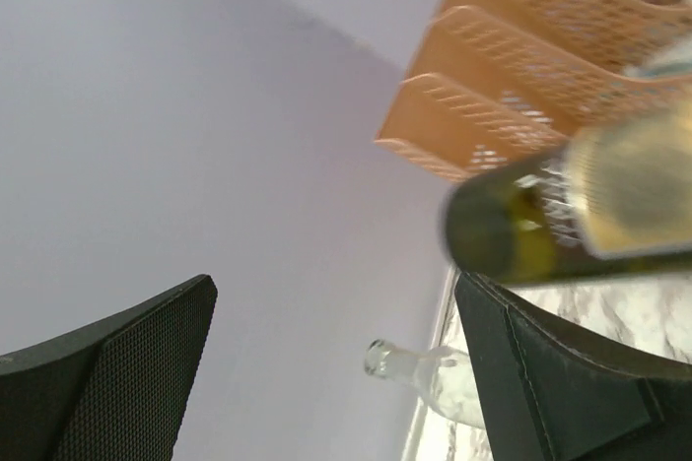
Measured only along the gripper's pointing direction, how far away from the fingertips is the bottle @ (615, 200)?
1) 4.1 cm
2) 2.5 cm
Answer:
1) 4.1 cm
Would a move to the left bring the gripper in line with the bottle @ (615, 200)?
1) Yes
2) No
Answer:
2) No
